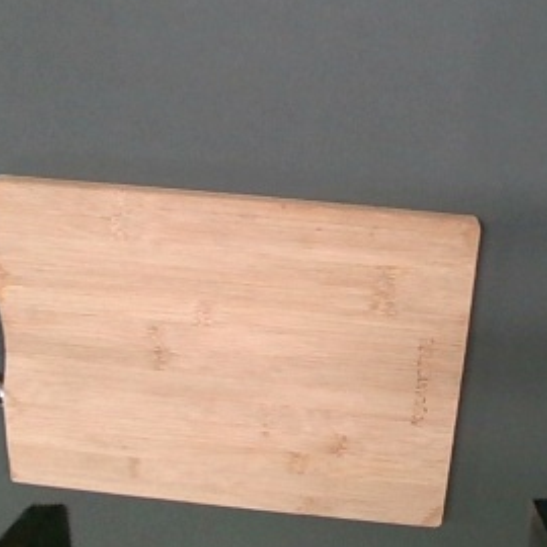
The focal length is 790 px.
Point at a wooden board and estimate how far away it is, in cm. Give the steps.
Pixel: (213, 347)
Edges: (3, 329), (461, 373)
Size in the image = sqrt((461 - 3)^2 + (373 - 329)^2) = 460 px
Actual size: about 32.4 cm
Depth = focal length * actual size / size in the image = 790 * 32.4 / 460 = 55.6 cm
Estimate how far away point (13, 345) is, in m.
0.560
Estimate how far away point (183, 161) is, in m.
0.519
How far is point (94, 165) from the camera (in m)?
0.524
